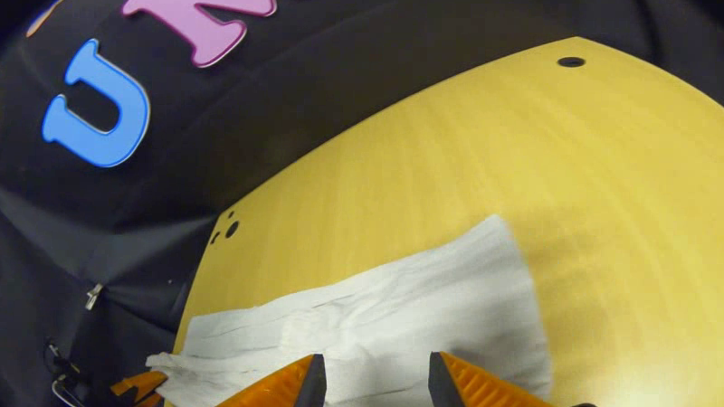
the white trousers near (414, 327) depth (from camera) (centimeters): 23.9
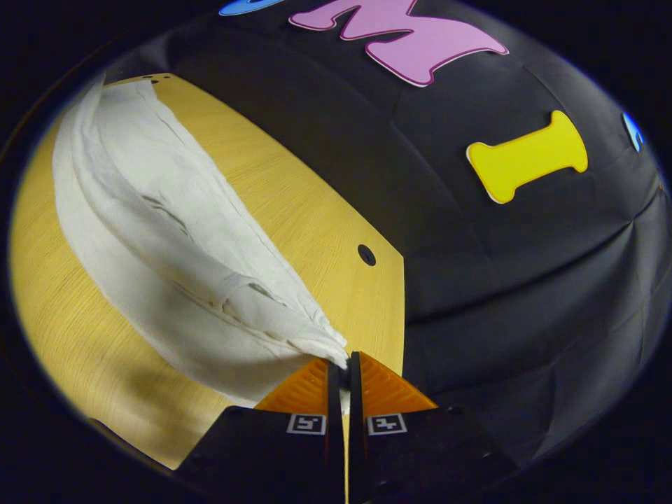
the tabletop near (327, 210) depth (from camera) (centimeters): 46.3
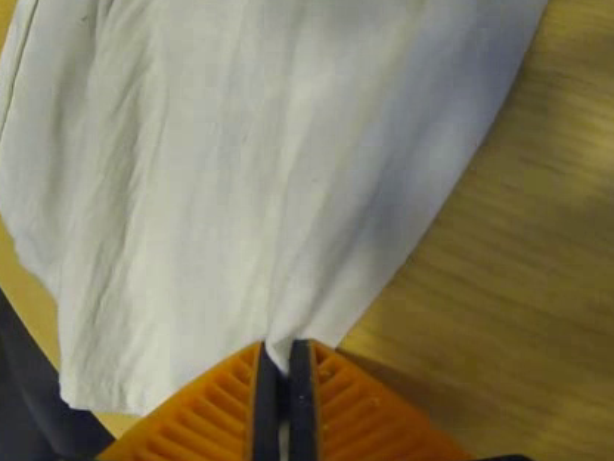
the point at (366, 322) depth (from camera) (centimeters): 14.6
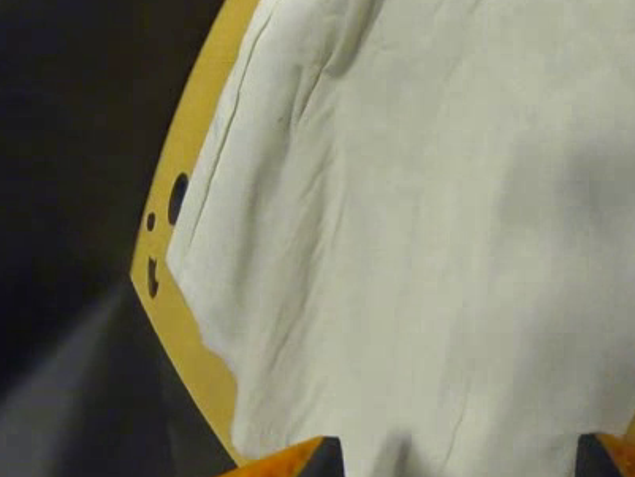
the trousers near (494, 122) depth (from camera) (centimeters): 17.7
